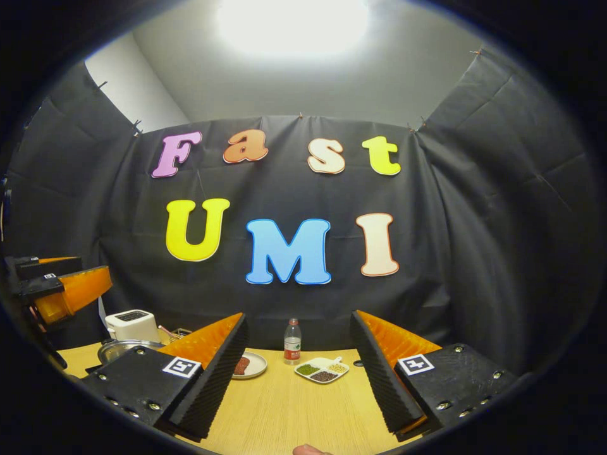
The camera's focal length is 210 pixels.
How distant is the spot at pixel (456,299) from the spot at pixel (175,301)?
Options: 184.7 cm | 116.7 cm
Answer:
116.7 cm
Figure out whether the spot at pixel (429,124) or the spot at pixel (190,151) is nearer the camera.
Options: the spot at pixel (429,124) | the spot at pixel (190,151)
Answer:
the spot at pixel (429,124)
distance from the spot at pixel (190,151) to the spot at pixel (295,237)?
Options: 162.8 cm | 79.4 cm | 333.7 cm | 38.8 cm
Answer:
79.4 cm
What's the distance to the spot at pixel (379,205) from the camera position?
Options: 488.6 cm | 151.2 cm | 271.8 cm | 84.1 cm
Answer:
84.1 cm
How far does the camera sit from the spot at pixel (295,237)?
Options: 144.7 cm | 81.6 cm
Answer:
81.6 cm
How far is the spot at pixel (456,299) from where the picture was taken?
Options: 16.5 cm | 9.0 cm | 30.2 cm | 55.3 cm
Answer:
55.3 cm
Give the 3D distance separating the spot at pixel (379,205) and the spot at pixel (429,124).
Options: 117.7 cm | 60.7 cm
Answer:
60.7 cm
